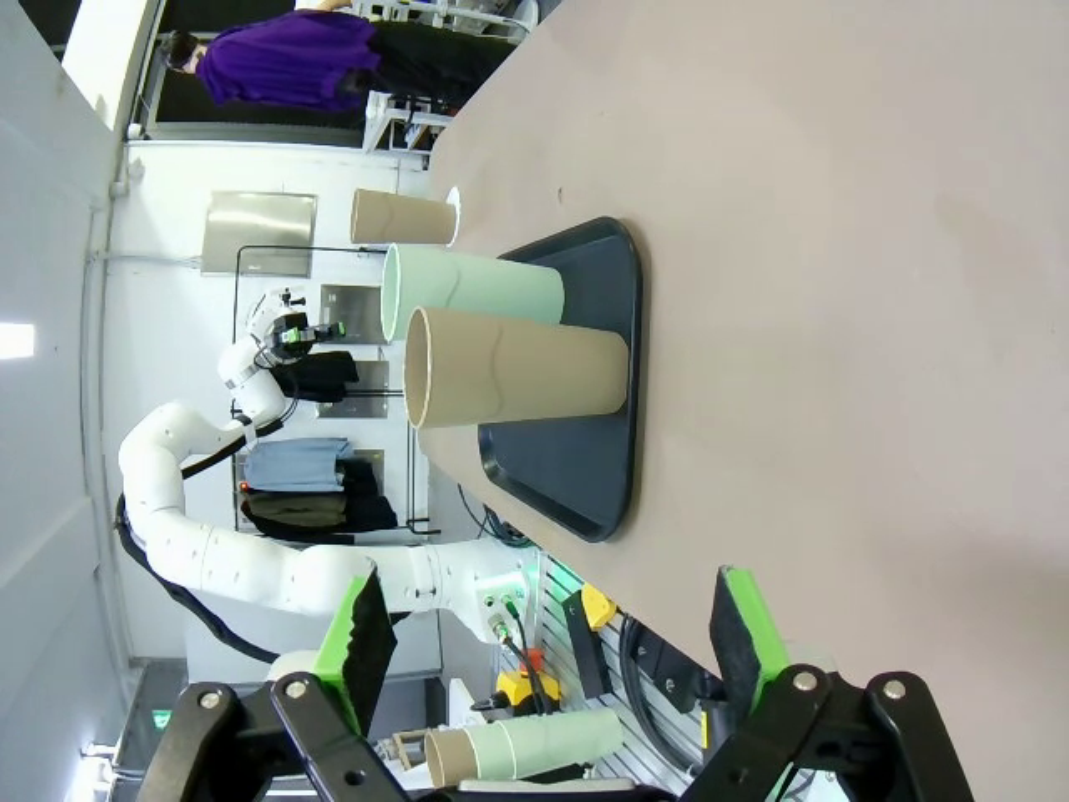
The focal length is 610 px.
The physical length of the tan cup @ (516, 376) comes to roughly 6.6 in.
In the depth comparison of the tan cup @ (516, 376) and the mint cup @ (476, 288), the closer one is the tan cup.
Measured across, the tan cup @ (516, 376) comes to 2.9 in.
